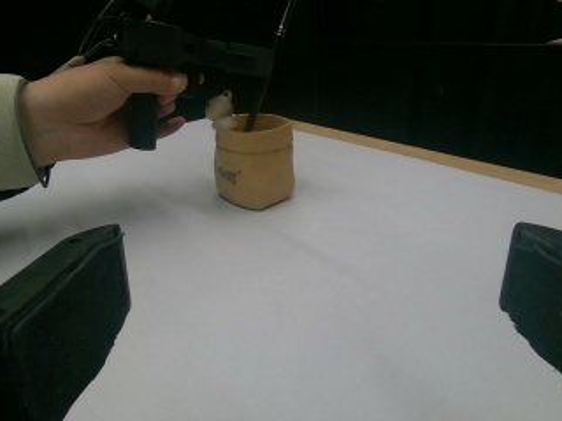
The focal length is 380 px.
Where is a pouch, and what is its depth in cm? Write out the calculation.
Location: (255, 162)
Endpoints: (215, 162), (294, 162)
Span in the image = 294 − 215 = 79 px
Real span ≈ 7.7 cm
Depth = focal length × real span / span in the image = 380 × 7.7 / 79 = 37.0 cm
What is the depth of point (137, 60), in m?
0.311
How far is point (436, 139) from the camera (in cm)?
161.4
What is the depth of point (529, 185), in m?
0.436
